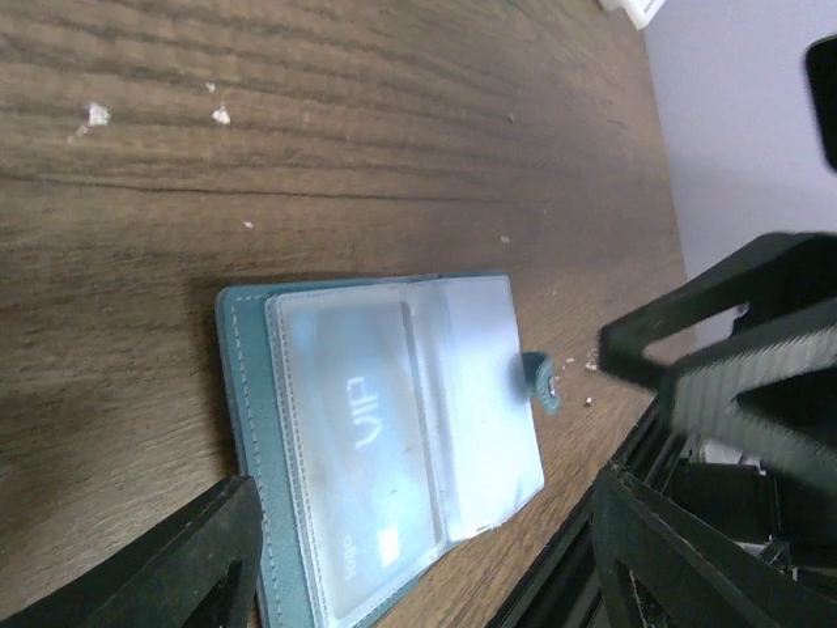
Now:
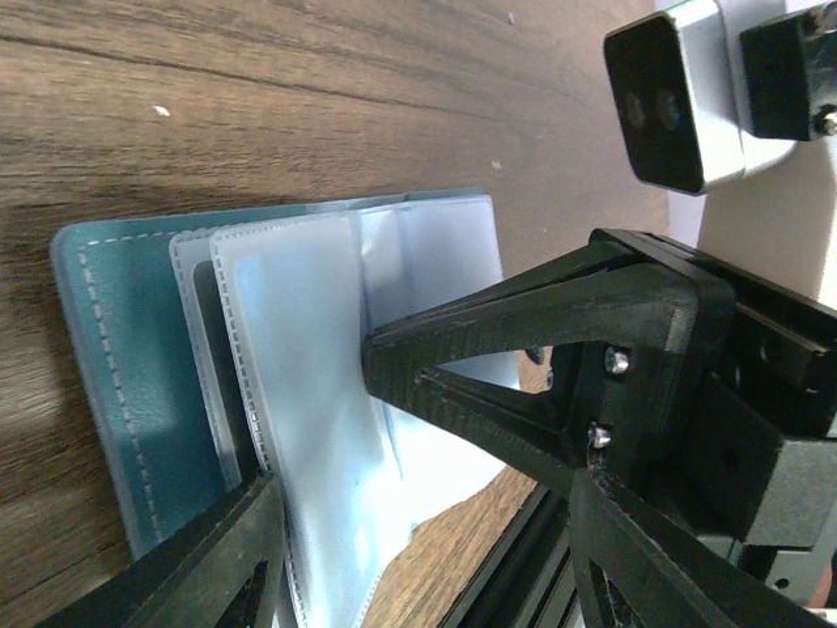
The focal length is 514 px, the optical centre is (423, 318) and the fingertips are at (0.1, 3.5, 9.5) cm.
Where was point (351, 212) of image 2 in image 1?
[399, 284]
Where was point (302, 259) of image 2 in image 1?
[356, 314]
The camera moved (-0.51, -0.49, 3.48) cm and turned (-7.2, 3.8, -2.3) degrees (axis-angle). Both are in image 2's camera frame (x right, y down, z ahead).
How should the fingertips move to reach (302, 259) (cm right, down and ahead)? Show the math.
Same point in image 1: (356, 314)
Lens distortion: too large to triangulate
Estimated depth ≈ 11.3 cm
Right of the camera = (x − centre x) × depth ÷ focal length = (302 − 423) × 11.3 ÷ 514 = -2.7 cm
Down from the camera = (y − centre y) × depth ÷ focal length = (259 − 318) × 11.3 ÷ 514 = -1.3 cm
From the fingertips = (right, down, depth) − fingertips = (-2.7, -1.3, 11.3) − (0.1, 3.5, 9.5) = (-2.8, -4.8, 1.8) cm
Between the fingers? no
